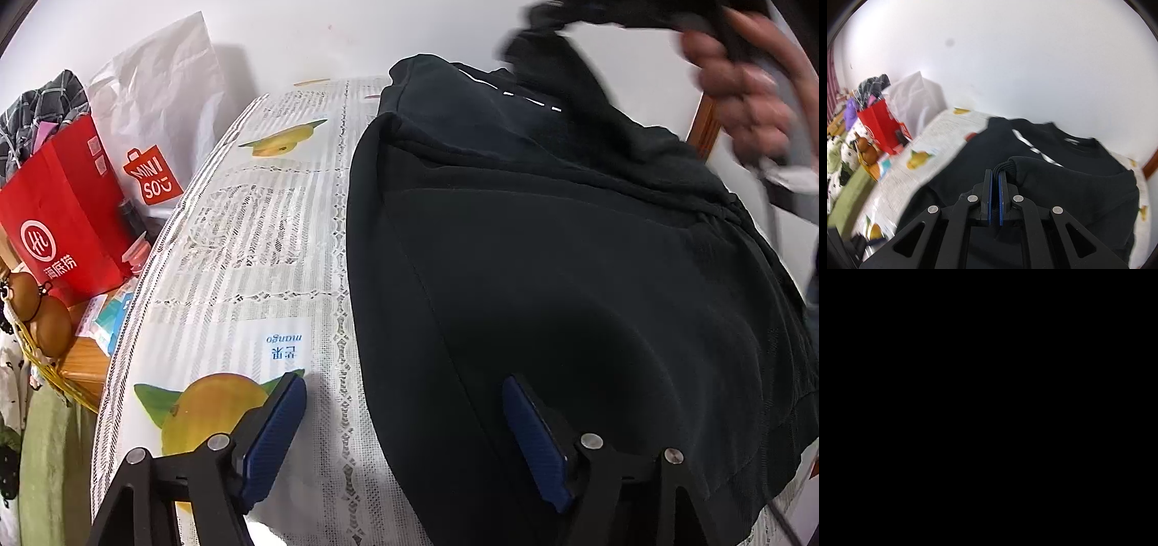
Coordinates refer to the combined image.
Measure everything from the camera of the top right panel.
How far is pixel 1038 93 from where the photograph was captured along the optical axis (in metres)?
0.365

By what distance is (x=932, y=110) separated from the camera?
50.2 cm

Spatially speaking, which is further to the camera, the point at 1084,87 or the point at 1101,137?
the point at 1101,137

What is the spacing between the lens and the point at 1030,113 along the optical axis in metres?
0.417

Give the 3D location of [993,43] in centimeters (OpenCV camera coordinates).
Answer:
(0.0, -29.0, 30.1)

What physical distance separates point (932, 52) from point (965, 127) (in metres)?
0.346

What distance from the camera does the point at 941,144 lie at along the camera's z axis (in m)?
0.310

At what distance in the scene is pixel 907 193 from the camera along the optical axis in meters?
0.196

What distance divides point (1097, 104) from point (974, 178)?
0.407 meters

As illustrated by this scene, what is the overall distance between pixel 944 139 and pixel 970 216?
291 mm

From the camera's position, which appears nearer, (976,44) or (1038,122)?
(976,44)

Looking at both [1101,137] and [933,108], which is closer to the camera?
[1101,137]

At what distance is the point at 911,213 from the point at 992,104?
406 mm

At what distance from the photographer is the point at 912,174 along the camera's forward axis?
0.227 metres

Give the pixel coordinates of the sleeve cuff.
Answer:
[1006,165]

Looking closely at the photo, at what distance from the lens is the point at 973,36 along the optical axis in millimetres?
300

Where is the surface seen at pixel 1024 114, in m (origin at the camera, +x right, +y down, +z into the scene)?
(0.104, -0.090, 0.426)

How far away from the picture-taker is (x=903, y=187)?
0.203 metres
